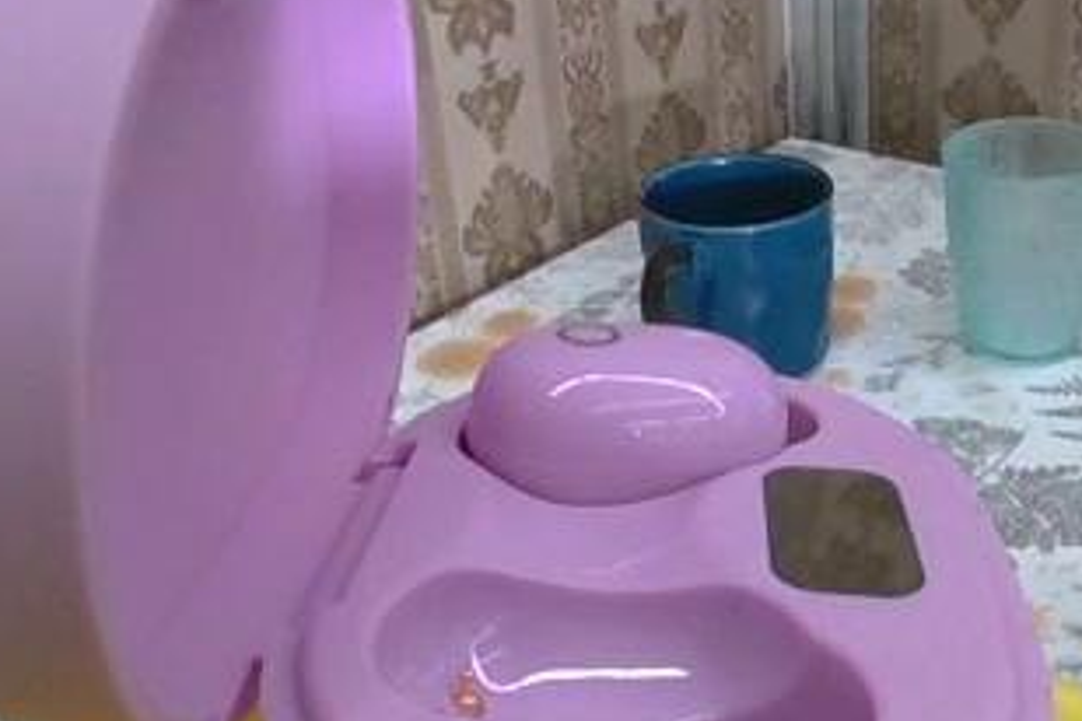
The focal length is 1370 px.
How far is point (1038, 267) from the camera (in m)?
0.60
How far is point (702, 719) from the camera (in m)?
0.07
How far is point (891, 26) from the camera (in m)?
0.92
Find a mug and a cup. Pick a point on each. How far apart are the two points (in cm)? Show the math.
Mug: pixel (733, 253), depth ≈ 58.5 cm
Cup: pixel (1027, 236), depth ≈ 59.4 cm
Offset across the image ≈ 12.9 cm
Depth offset = 59.4 - 58.5 = 0.9 cm
Total distance = √(offset across the image² + depth offset²) = √(12.9² + 0.9²) = 12.9 cm
